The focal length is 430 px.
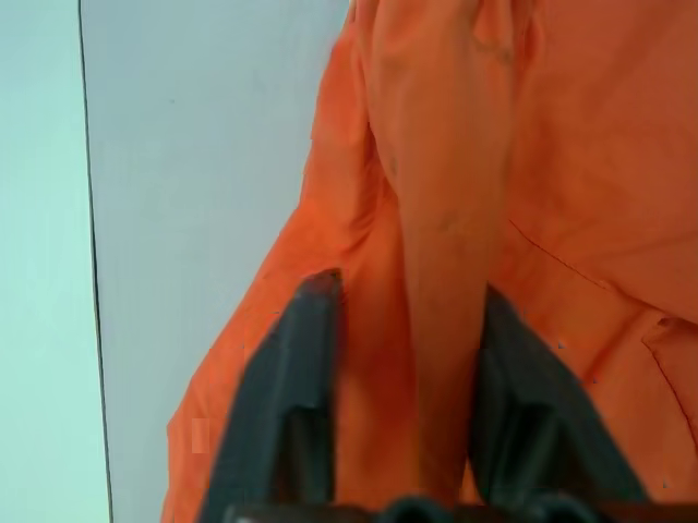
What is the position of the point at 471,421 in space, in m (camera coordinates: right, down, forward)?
(0.020, 0.027, 0.071)

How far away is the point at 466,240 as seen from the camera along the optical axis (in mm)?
69

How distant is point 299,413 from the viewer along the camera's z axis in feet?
0.212

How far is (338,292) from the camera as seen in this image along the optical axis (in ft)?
0.249

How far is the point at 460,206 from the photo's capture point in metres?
0.069

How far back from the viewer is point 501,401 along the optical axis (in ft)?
0.215

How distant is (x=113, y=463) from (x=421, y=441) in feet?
0.712

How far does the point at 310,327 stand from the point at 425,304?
0.019m

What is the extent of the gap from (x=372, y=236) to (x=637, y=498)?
7.2 cm

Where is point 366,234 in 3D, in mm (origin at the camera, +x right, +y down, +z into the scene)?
(5, -6, 112)

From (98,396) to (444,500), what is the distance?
0.237 metres

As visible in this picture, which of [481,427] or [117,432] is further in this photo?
[117,432]

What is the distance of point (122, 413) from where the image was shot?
23.4 cm

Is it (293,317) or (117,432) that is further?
(117,432)

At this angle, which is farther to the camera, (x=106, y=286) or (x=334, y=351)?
(x=106, y=286)

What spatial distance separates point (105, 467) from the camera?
22.7cm

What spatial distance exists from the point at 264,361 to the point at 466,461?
0.126ft

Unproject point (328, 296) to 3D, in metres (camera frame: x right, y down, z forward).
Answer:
(-0.003, 0.007, 0.075)

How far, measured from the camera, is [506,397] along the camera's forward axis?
0.212 feet

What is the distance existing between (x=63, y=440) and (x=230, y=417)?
0.813 feet

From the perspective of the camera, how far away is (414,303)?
71 mm
